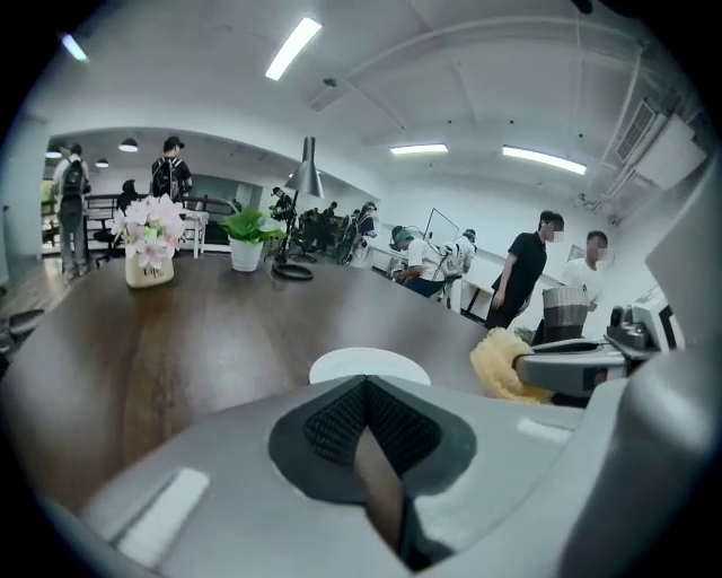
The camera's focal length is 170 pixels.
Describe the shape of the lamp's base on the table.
Round ring
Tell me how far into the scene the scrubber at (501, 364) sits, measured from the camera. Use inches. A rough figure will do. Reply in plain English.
I'd estimate 5 inches.
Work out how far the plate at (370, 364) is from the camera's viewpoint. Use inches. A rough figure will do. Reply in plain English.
10 inches or so.
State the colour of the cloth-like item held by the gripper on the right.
Yellow
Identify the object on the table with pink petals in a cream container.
It is a pot of pink flowers.
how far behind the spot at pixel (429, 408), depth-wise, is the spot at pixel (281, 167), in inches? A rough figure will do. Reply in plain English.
About 125 inches further away.
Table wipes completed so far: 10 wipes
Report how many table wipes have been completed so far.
10 wipes have been completed so far.
